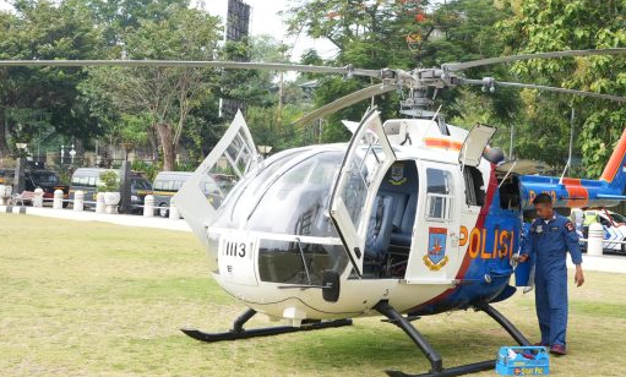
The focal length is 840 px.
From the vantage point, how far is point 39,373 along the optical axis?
596 cm

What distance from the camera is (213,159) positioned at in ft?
22.8

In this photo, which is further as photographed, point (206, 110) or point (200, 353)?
point (206, 110)

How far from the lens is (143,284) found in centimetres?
1111

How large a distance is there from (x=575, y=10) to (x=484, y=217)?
60.5 ft

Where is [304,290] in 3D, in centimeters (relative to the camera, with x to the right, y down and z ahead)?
(-6, 73, 596)

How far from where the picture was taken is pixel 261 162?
6.82 m

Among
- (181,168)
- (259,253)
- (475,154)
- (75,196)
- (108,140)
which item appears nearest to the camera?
(259,253)

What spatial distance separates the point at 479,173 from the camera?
24.1 ft

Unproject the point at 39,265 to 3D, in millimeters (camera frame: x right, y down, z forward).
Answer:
(-4066, 1140, 12553)

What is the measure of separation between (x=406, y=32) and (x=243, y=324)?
22.2 m

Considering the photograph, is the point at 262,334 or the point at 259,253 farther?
the point at 262,334

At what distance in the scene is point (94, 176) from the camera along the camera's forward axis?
33.2 metres

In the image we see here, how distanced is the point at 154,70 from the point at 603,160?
70.0ft

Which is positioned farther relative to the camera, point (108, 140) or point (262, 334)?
point (108, 140)

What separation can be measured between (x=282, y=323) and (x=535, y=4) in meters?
19.8

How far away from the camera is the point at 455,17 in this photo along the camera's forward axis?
1124 inches

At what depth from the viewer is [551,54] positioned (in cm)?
664

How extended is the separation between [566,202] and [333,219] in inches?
171

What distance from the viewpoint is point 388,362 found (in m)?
6.90

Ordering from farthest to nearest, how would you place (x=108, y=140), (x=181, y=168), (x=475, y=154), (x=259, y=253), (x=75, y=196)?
(x=108, y=140)
(x=181, y=168)
(x=75, y=196)
(x=475, y=154)
(x=259, y=253)

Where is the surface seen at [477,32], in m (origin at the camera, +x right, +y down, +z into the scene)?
(5.60, -5.33, 28.37)

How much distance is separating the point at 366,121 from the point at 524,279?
9.54ft
